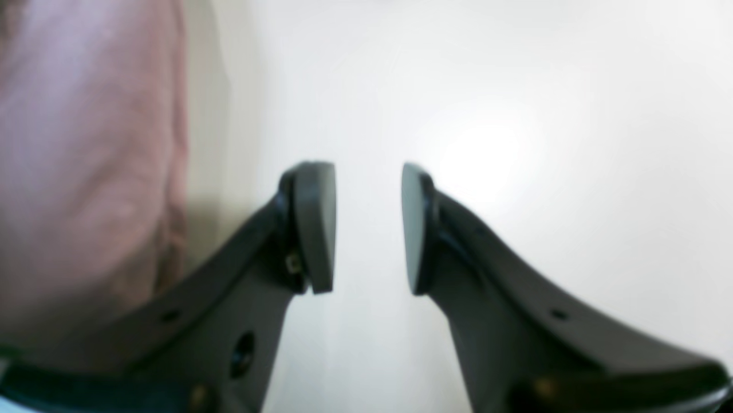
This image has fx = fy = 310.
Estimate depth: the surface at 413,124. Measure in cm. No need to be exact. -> About 19 cm.
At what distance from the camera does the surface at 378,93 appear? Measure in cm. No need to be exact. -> About 19 cm.
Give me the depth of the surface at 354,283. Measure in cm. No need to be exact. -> About 18 cm.
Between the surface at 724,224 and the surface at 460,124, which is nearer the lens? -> The surface at 460,124.
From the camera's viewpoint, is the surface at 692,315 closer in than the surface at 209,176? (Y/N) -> N.
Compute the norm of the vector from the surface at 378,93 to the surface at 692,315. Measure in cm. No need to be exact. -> About 29 cm.
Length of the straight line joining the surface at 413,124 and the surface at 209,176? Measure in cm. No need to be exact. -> About 12 cm.
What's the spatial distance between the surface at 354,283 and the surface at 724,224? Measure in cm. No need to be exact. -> About 30 cm.
